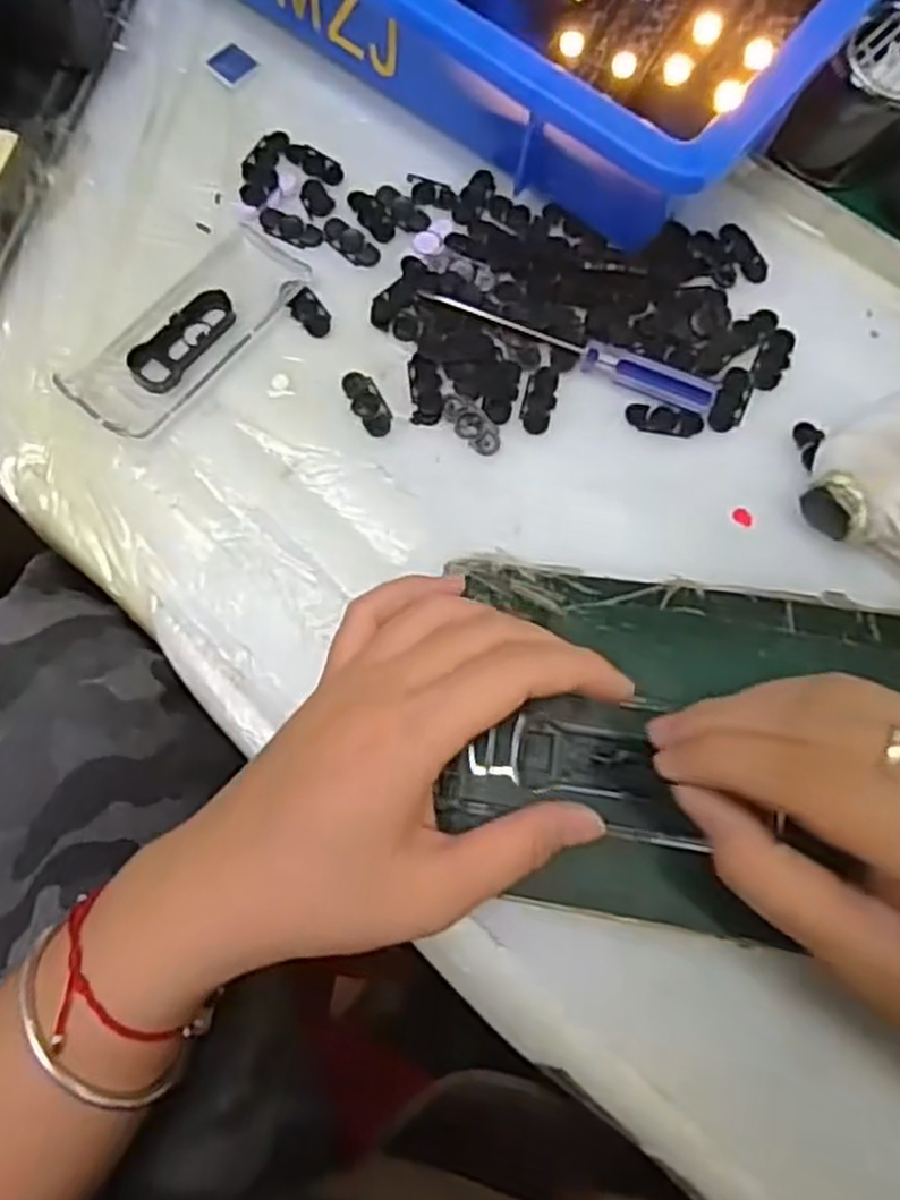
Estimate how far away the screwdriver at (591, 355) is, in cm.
35.6
